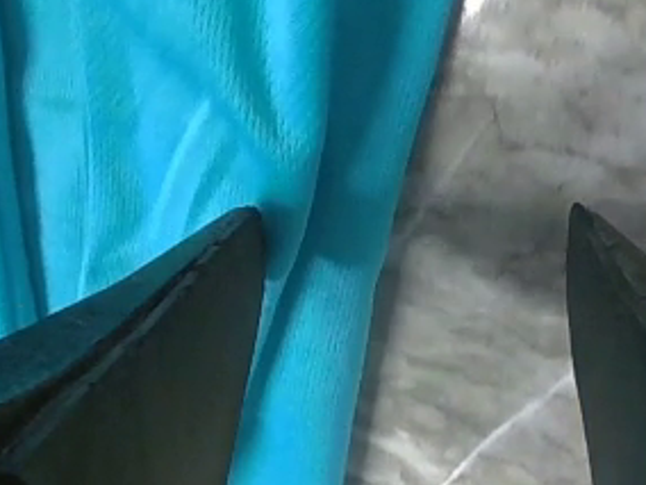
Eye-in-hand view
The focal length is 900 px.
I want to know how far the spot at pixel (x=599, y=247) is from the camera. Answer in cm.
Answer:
12.1 centimeters
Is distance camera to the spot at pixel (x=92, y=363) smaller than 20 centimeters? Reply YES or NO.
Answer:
YES
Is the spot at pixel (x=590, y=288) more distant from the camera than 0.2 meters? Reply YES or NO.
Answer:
NO
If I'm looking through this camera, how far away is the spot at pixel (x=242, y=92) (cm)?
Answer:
14.8 centimeters
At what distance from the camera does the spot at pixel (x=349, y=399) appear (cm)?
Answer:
18.3 centimeters
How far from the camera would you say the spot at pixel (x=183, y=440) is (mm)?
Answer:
113 millimeters
